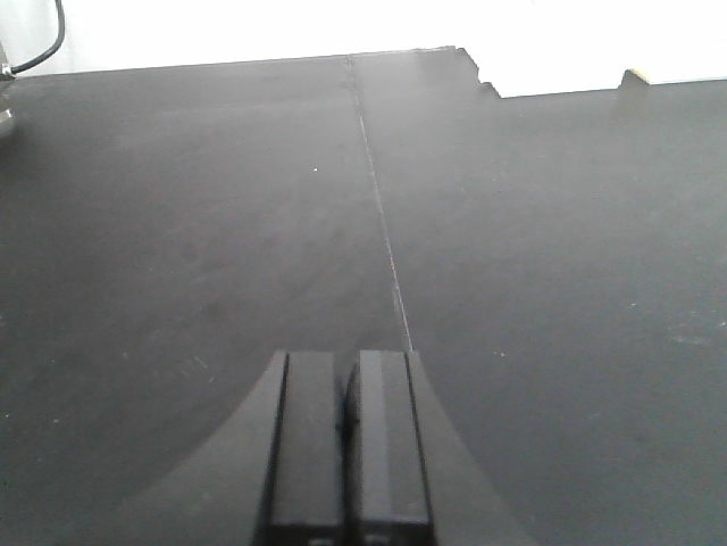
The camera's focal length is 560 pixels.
[request] Looking at this photo, what's the depth of the surface at column 283, row 499? In mm, please. Digits only.
[reply] 76
[request] Looking at this photo, what's the depth of the surface at column 118, row 473? In mm, please. Digits only.
[reply] 255
[request] Looking at this photo, what's the depth of the surface at column 676, row 72? In mm, please. Digits only.
[reply] 613
[request] Looking at this photo, what's the depth of the surface at column 448, row 495? In mm, please. Digits only.
[reply] 74
